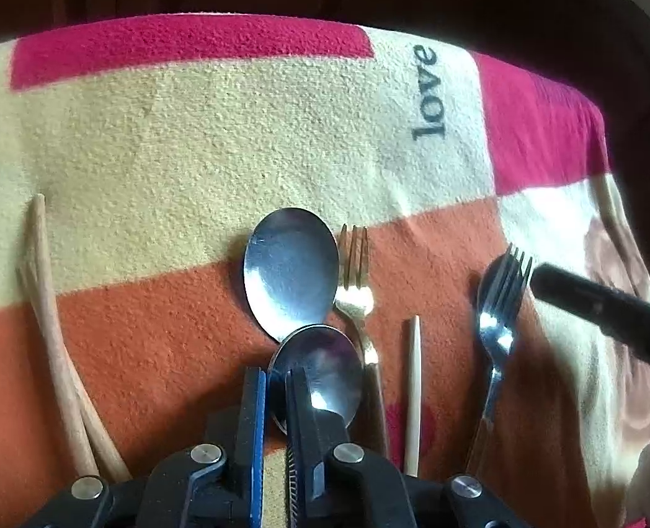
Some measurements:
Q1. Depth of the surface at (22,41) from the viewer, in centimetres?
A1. 9.6 centimetres

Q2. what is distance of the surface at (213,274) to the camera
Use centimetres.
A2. 13.9 centimetres

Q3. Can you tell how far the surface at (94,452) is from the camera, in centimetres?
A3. 9.4 centimetres

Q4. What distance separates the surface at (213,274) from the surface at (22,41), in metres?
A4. 0.127 metres

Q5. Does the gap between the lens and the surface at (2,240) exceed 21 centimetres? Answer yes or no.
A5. No

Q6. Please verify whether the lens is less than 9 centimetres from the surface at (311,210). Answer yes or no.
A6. No

